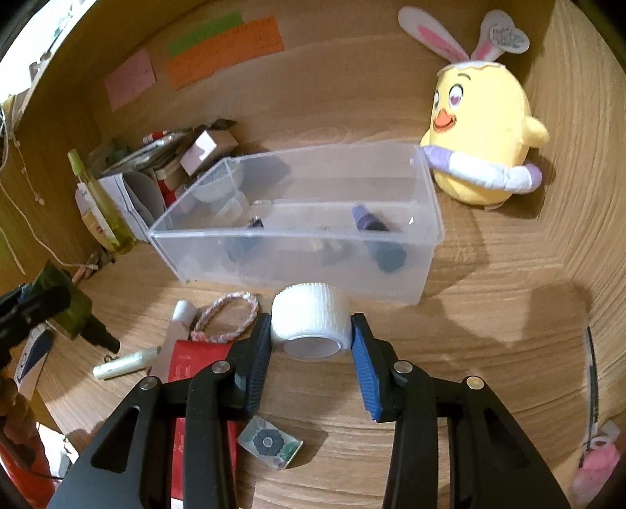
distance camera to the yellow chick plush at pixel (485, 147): 17.6 cm.
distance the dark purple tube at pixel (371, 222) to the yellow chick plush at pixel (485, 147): 14.0 cm.
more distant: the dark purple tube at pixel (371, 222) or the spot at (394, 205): The spot at (394, 205).
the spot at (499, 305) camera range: 15.9 cm.
